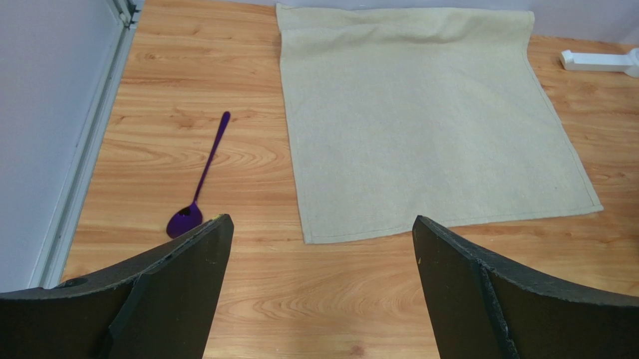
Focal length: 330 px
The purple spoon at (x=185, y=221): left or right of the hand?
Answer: Left.
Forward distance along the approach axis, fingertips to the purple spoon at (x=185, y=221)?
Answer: 0.136 meters.
